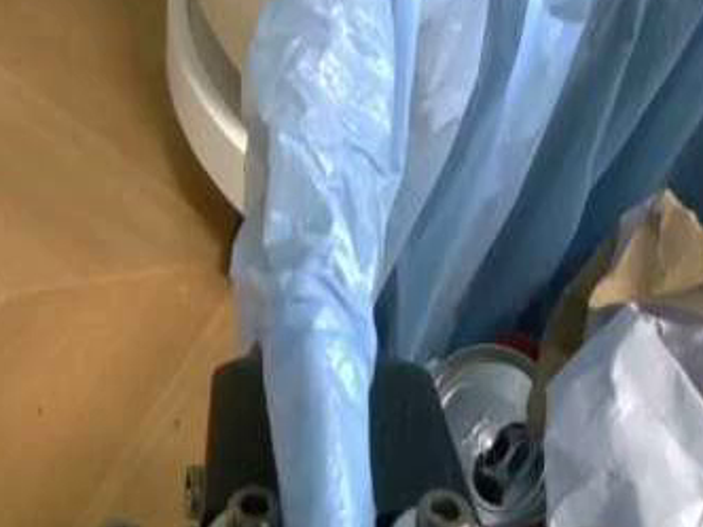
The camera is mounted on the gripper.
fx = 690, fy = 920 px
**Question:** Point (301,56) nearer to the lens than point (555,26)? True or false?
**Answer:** true

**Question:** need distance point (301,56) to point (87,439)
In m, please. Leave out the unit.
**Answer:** 0.402

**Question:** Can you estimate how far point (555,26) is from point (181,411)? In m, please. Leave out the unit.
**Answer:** 0.371

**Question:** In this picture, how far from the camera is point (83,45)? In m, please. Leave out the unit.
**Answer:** 0.649

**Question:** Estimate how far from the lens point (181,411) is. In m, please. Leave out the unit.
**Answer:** 0.484

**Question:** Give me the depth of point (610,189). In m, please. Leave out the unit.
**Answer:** 0.216

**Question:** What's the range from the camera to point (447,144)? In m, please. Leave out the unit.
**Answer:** 0.175

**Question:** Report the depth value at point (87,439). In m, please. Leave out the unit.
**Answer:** 0.458

